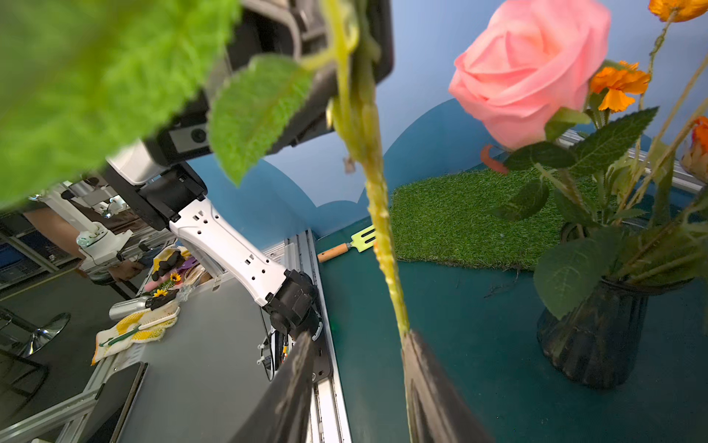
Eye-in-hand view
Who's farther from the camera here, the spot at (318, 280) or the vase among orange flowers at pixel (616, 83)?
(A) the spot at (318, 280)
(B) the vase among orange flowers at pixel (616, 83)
(A)
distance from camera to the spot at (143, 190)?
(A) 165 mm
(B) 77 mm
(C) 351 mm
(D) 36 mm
(C)
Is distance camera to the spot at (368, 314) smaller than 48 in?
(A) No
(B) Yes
(B)
